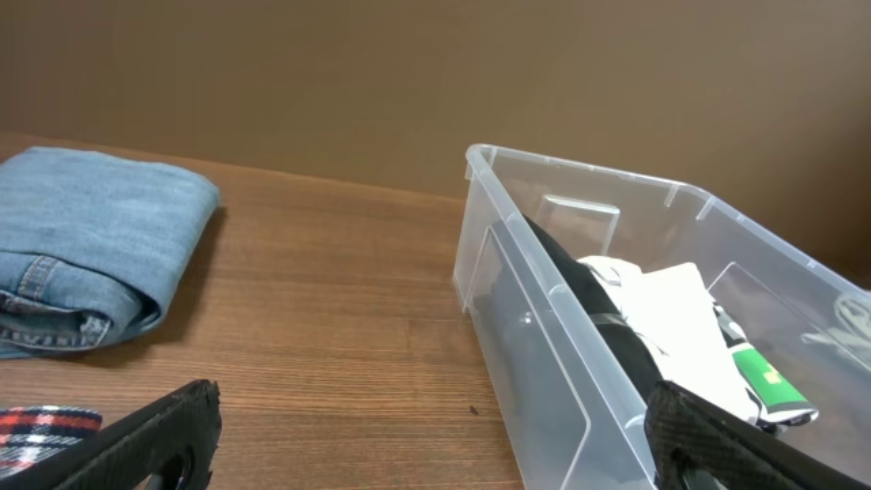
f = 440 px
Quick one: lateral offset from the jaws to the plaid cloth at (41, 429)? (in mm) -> Estimate: 172 millimeters to the left.
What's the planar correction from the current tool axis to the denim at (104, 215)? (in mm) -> The gripper should go 257 millimeters to the left and 55 millimeters down.
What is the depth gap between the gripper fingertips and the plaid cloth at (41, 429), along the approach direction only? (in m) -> Estimated 0.07 meters.
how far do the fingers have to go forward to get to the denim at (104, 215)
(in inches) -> The denim at (104, 215): 10 inches.
